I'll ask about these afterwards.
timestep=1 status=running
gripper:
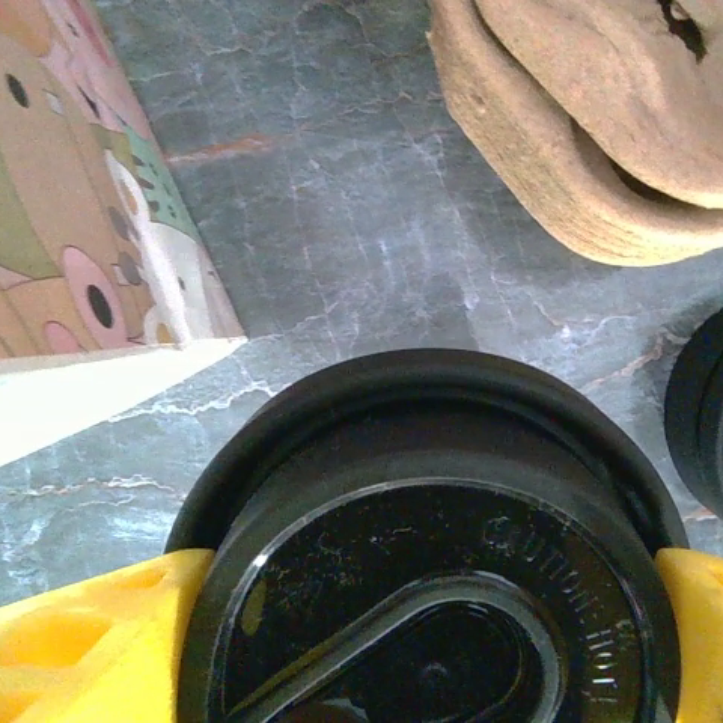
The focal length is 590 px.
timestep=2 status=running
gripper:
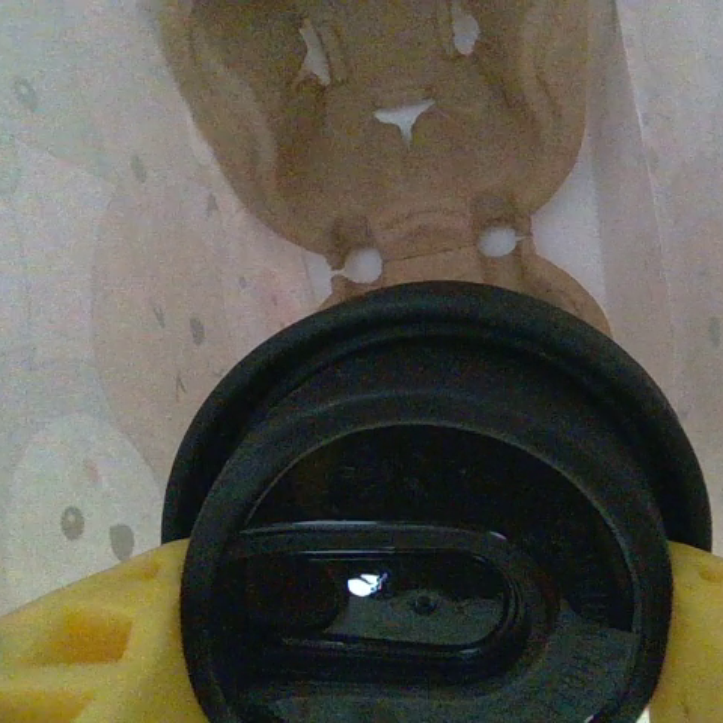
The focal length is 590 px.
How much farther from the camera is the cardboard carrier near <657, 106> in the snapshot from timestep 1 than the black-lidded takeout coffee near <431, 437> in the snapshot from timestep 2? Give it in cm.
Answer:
3.6 cm
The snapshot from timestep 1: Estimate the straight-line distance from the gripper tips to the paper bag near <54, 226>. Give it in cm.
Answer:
9.4 cm
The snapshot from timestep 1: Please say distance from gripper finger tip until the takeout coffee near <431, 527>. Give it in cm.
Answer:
2.2 cm
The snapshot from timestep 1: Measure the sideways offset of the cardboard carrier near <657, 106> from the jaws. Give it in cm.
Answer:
right: 4.2 cm
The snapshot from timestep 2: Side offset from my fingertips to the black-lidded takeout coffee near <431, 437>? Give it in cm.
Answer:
left: 0.1 cm
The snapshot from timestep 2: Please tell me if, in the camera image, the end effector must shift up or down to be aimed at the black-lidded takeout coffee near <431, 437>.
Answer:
up
